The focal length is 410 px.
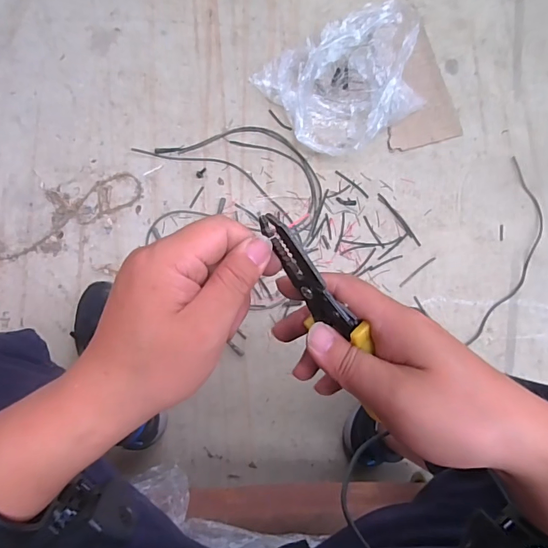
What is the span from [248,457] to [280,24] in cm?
84.1

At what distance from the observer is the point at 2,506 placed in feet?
0.612

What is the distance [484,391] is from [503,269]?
72.9cm

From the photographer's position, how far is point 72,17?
2.512 ft

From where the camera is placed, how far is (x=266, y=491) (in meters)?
0.586

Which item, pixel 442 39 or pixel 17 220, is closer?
pixel 17 220

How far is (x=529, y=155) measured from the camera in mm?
853

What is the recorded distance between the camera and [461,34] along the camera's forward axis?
863 millimetres

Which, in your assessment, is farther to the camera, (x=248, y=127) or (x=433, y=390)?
(x=248, y=127)

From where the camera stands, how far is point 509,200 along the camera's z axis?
83.9cm

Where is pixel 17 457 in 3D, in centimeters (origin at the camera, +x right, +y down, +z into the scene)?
(-11.4, 8.1, 18.2)

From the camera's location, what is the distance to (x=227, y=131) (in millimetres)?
779

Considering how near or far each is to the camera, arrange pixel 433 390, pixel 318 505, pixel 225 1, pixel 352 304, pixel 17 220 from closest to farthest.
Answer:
pixel 433 390 < pixel 352 304 < pixel 318 505 < pixel 17 220 < pixel 225 1

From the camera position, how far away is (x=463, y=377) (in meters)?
0.195

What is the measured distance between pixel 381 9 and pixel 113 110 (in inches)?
20.82

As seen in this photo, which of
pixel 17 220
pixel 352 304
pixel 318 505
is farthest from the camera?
pixel 17 220

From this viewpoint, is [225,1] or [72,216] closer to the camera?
[72,216]

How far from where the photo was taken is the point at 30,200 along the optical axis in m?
0.727

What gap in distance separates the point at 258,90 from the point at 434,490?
717 mm

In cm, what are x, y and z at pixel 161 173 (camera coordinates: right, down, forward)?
(-21.2, -19.0, 75.7)

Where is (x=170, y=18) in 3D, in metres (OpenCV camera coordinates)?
(-0.206, -0.508, 0.789)

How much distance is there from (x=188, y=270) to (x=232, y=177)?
1.985ft

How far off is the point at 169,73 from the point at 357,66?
368mm
